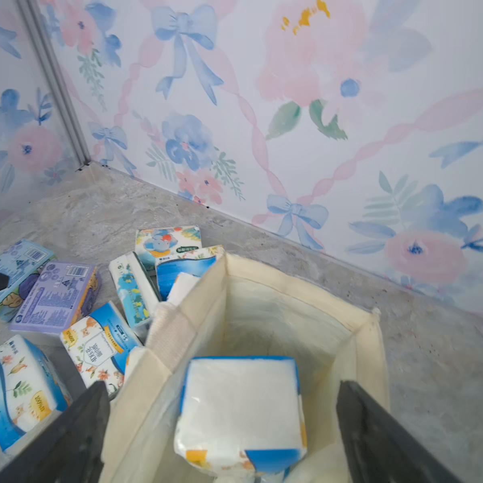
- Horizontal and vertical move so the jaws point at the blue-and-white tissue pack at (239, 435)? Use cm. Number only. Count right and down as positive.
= 1, 11
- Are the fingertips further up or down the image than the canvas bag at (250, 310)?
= down
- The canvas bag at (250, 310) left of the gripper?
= no
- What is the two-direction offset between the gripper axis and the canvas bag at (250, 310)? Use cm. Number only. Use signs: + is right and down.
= 2, 11
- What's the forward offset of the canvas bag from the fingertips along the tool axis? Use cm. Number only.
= 17
